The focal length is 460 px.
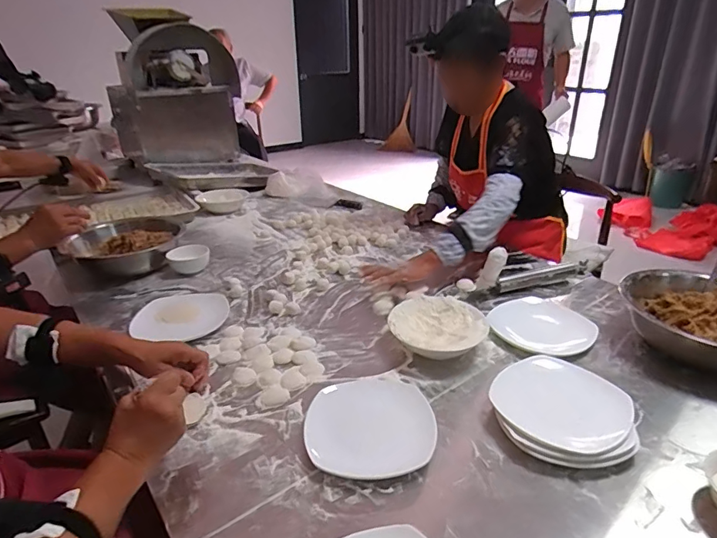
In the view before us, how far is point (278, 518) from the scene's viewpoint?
53.9 centimetres

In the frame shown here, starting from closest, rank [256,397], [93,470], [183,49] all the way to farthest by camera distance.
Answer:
[93,470] → [256,397] → [183,49]

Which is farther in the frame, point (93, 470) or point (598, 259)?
point (598, 259)

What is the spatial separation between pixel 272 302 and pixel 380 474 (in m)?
0.459

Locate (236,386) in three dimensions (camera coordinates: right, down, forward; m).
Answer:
(-0.194, 0.187, 0.743)

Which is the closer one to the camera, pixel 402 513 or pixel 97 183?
pixel 402 513

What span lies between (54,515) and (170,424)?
139 mm

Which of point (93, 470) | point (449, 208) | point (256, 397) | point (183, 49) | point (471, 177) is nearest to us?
point (93, 470)

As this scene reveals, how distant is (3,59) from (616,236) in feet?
8.741

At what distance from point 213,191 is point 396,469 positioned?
1.217 m

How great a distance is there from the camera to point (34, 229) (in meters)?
0.873

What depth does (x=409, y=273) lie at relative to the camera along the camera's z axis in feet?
3.312

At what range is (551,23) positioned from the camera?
2346mm

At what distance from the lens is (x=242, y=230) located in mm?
1346

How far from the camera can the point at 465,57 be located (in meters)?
1.087

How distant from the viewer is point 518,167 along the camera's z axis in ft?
3.464

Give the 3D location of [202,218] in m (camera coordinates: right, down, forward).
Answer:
(-0.478, -0.156, 1.429)

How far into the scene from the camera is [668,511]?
1.737 ft

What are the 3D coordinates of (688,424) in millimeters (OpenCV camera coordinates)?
(473, 222, 654)

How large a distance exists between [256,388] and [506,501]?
39.7 cm

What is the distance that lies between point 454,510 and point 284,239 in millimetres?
886

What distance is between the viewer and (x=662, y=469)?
1.920 ft

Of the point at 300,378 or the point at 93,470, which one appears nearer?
the point at 93,470
